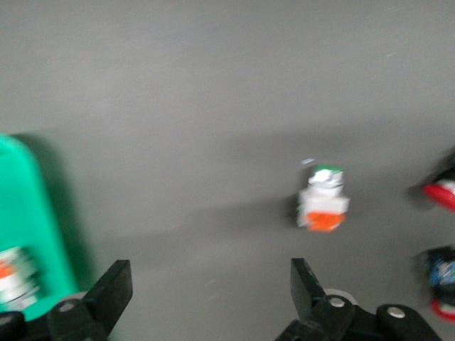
### Please tell me the depth of the green tray at pixel (x=29, y=213) as seen from the camera.
Close to 298 millimeters.

### how much do we shift the wrist sideways to center the fingers on the green tray at pixel (x=29, y=213)
Something like 208 millimeters left.

### In the gripper frame, how far must I translate up or down so I'm aligned with the green tray at pixel (x=29, y=213)?
It's 7 millimeters up.

